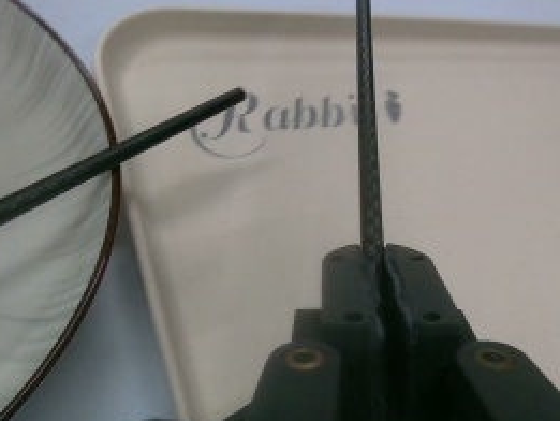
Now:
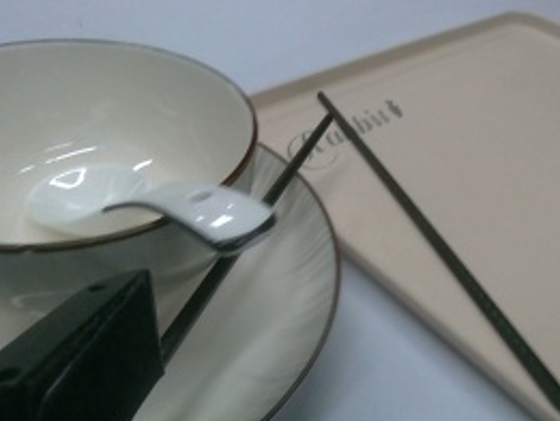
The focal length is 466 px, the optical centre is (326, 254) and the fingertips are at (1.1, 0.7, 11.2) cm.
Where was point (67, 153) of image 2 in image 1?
out of view
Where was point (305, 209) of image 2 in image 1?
[95, 233]
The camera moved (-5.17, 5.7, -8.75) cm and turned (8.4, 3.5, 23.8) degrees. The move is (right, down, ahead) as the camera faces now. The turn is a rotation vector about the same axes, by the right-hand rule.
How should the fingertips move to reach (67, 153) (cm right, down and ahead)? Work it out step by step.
Same point in image 1: out of view, so can't triangulate
Estimated depth: about 18.5 cm
Right of the camera = (x - centre x) * depth / focal length = (67 - 326) * 18.5 / 466 = -10.3 cm
Down from the camera = (y - centre y) * depth / focal length = (153 - 254) * 18.5 / 466 = -4.0 cm
Offset = (right, down, depth) - fingertips = (-10.3, -4.0, 18.5) - (1.1, 0.7, 11.2) = (-11.4, -4.7, 7.3) cm
Would the fingertips close on that exact spot? no
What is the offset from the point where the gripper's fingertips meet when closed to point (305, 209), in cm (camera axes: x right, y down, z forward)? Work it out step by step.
Same point in image 1: (95, 233)
Lens distortion: small
Without the rotation = (95, 233) rotated by (-8.4, -3.5, -23.8) degrees = (80, 406)
Parallax in x = 80 - 305 = -225 px
Pixels from centre = 80 - 326 = -246 px
Depth = (focal length * move right - pixels from centre * move ahead) / parallax = (466 * (-5.17) - (-246) * (-8.75)) / (-225) = (-2409.22 - 2152.5) / (-225) = -4561.72 / (-225) = 20.3 cm
Right of the camera = (x - centre x) * depth / focal length = (305 - 326) * 20.3 / 466 = -0.9 cm
Down from the camera = (y - centre y) * depth / focal length = (209 - 254) * 20.3 / 466 = -2.0 cm
Offset = (right, down, depth) - fingertips = (-0.9, -2.0, 20.3) - (1.1, 0.7, 11.2) = (-2.0, -2.7, 9.1) cm
Would the fingertips close on that exact spot? no
